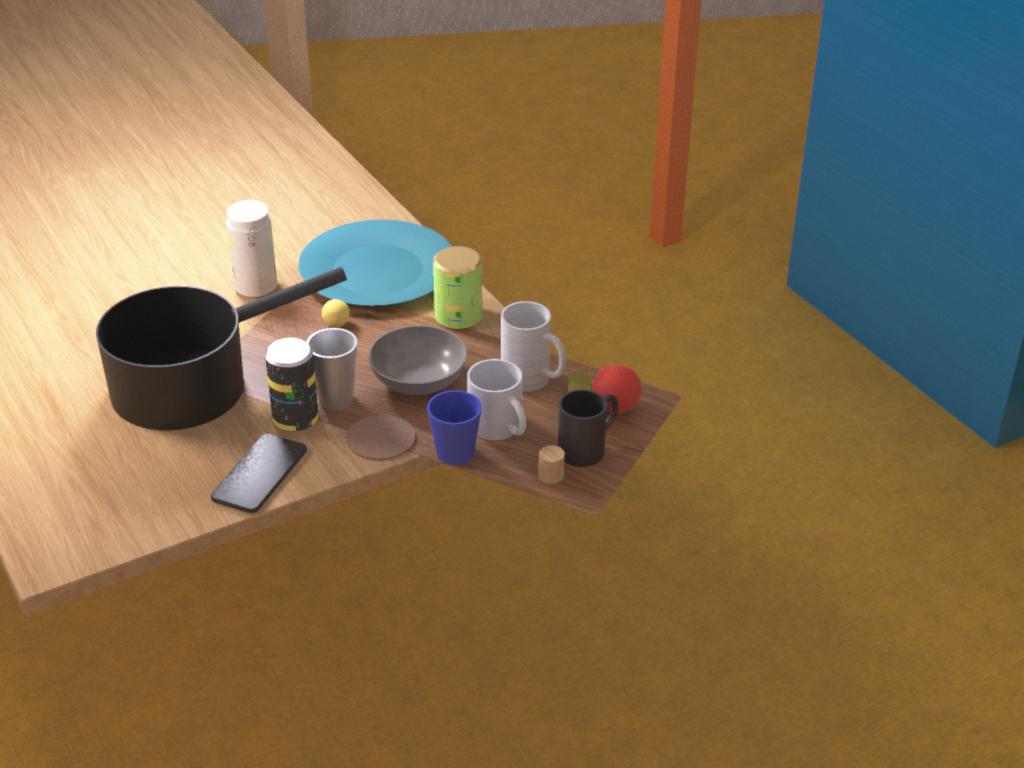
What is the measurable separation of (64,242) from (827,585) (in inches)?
60.76

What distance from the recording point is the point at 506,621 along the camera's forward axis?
2.941 meters

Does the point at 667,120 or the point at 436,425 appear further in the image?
the point at 667,120

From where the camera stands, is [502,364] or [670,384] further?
[670,384]

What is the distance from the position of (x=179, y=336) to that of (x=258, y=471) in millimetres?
327

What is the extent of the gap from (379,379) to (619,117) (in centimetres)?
243.0

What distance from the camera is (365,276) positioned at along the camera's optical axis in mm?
2535

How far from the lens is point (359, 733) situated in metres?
2.728

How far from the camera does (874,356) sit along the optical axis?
142.14 inches

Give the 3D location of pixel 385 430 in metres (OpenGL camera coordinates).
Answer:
(-0.179, -0.066, -2.224)

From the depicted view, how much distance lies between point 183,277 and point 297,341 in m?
0.432

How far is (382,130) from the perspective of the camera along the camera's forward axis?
4455 mm

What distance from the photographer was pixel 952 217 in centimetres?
324.0

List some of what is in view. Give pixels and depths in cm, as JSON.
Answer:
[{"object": "phone", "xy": [258, 473], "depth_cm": 214.3}, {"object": "cup", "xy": [454, 425], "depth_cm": 211.4}]

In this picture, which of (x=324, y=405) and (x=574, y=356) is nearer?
(x=324, y=405)

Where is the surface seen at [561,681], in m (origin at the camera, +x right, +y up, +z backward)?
(0.089, -0.535, -2.825)

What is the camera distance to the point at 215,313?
7.612 ft

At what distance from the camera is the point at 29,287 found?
251.3 centimetres
